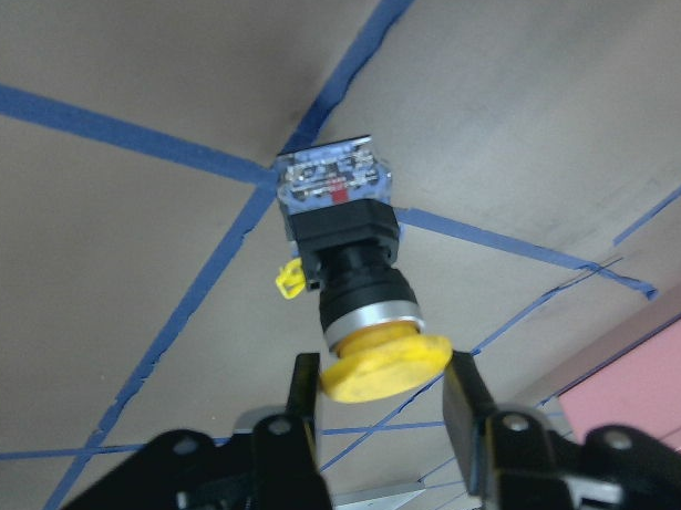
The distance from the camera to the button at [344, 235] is 14.8 cm.
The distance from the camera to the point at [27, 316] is 21.2 cm.
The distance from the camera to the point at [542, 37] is 18.2 cm.
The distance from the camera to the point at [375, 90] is 17.8 cm.
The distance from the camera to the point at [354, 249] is 14.8 cm.
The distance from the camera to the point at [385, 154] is 20.3 cm.
